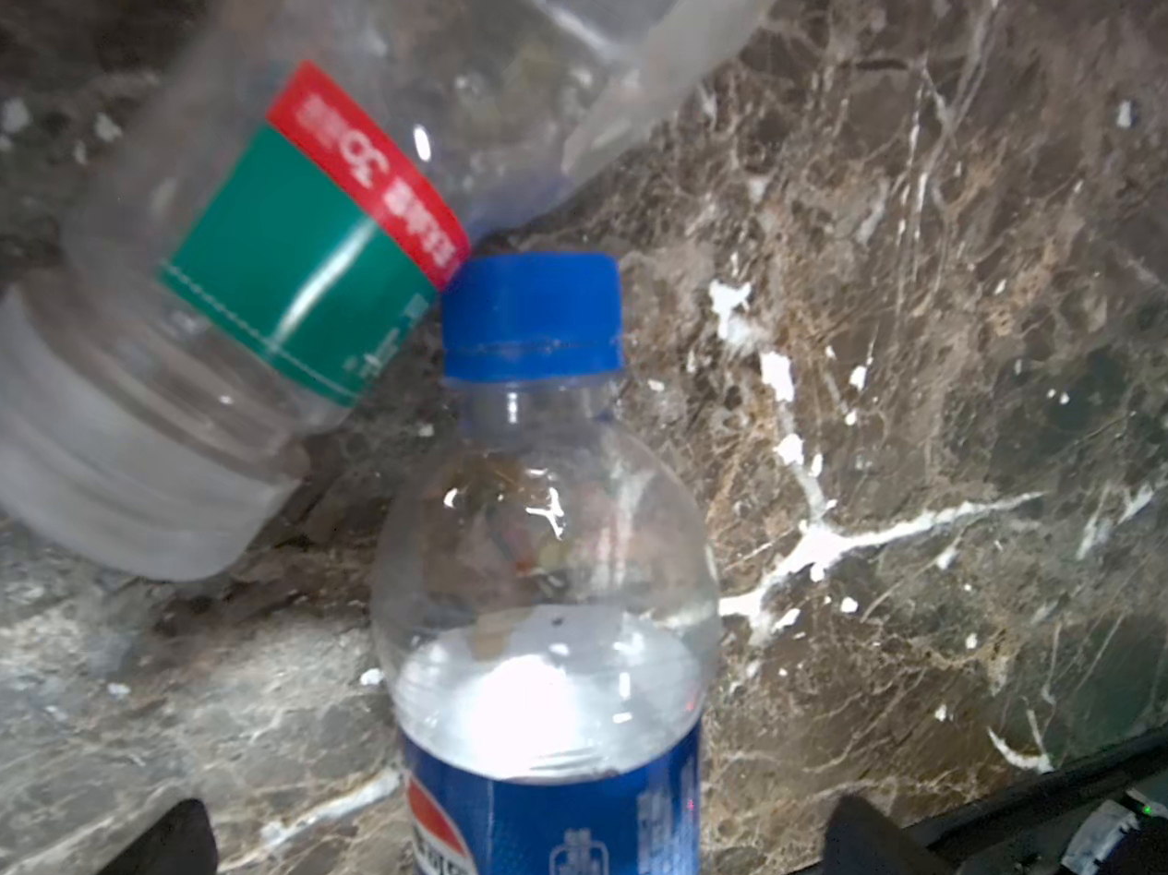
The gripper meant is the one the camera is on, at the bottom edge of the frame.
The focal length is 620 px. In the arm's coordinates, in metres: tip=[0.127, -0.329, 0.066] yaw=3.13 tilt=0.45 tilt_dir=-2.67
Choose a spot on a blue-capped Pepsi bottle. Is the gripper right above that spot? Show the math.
Blue-capped Pepsi bottle: pixel (550, 709)
Where the gripper would land: (516, 830)
Offset right in the picture ≈ 0.005 m
Offset up in the picture ≈ 0.019 m
Picture right, in the arm's axes = (cos(yaw), sin(yaw)) = (cos(3.13), sin(3.13)) = (-1.000, 0.012)
Picture up, in the arm's axes = (-sin(yaw), cos(yaw)) = (-0.012, -1.000)
Move = offset right * picture right + offset up * picture up = 0.005 * (-1.000, 0.012) + 0.019 * (-0.012, -1.000) = (-0.005, -0.019) m
New position = tip + move = (0.127, -0.329) + (-0.005, -0.019) = (0.122, -0.348) m
Distance to move = sqrt((-0.005)^2 + (-0.019)^2) = 0.01965 m
Lined up (within 0.02 m)? 0.01965 < 0.02, so yes
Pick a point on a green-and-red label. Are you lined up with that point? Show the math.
Green-and-red label: pixel (295, 246)
Where the gripper would land: (516, 830)
Offset right in the picture ≈ -0.025 m
Offset up in the picture ≈ 0.079 m
Picture right, in the arm's axes = (cos(yaw), sin(yaw)) = (cos(3.13), sin(3.13)) = (-1.000, 0.012)
Picture up, in the arm's axes = (-sin(yaw), cos(yaw)) = (-0.012, -1.000)
Move = offset right * picture right + offset up * picture up = -0.025 * (-1.000, 0.012) + 0.079 * (-0.012, -1.000) = (0.024, -0.079) m
New position = tip + move = (0.127, -0.329) + (0.024, -0.079) = (0.151, -0.408) m
Distance to move = sqrt(0.024^2 + (-0.079)^2) = 0.083 m
Lined up (within 0.02 m)? 0.083 >= 0.02, so no
